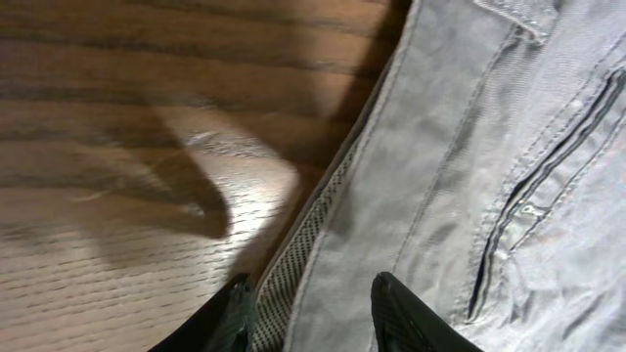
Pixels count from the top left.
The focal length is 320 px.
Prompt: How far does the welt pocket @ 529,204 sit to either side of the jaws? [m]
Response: Best guess: 0.105 m right.

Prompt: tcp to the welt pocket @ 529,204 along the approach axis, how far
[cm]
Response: The welt pocket @ 529,204 is 6.1 cm ahead.

